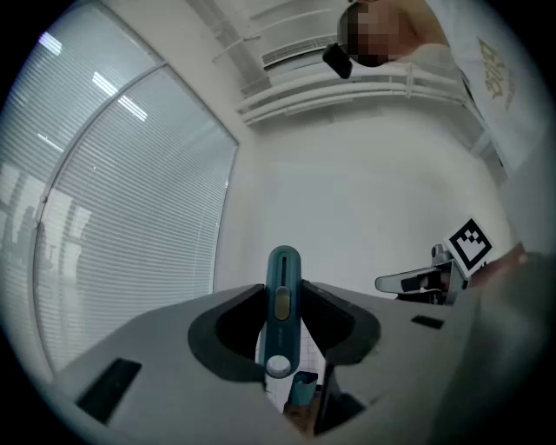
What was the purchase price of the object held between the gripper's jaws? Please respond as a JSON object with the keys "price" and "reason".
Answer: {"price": null, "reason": "The price cannot be determined from the photo."}
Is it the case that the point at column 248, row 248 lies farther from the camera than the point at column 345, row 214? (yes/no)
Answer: yes
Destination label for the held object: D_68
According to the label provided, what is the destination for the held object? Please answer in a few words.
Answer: D_68
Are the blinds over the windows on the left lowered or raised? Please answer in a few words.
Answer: They are lowered.
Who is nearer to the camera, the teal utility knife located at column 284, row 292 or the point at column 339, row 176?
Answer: the teal utility knife located at column 284, row 292
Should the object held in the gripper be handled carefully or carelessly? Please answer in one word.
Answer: Carefully
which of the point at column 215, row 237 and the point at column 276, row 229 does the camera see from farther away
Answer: the point at column 276, row 229
